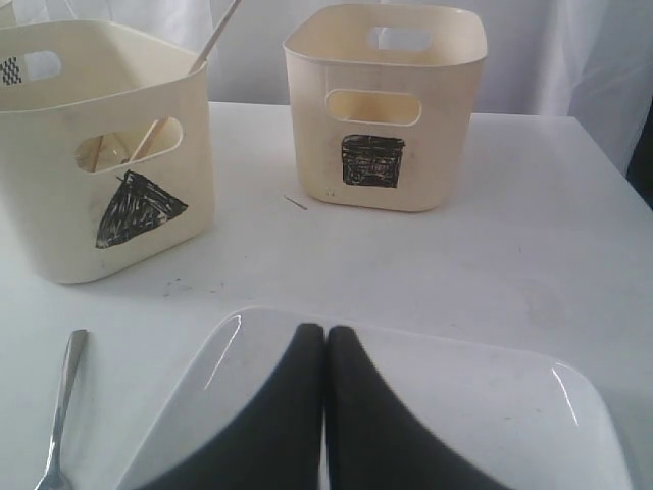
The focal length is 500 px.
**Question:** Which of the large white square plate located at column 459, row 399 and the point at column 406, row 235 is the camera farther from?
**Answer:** The point at column 406, row 235 sits farther back.

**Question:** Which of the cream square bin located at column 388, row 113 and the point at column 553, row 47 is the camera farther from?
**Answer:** The point at column 553, row 47 sits farther back.

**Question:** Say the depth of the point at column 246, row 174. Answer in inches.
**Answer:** Approximately 22.7 in.

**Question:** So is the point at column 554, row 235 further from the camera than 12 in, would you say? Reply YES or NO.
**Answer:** YES

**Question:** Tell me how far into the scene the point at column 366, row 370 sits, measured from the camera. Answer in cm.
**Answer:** Estimated at 9.4 cm.

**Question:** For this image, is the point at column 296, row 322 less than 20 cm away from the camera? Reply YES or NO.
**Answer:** NO

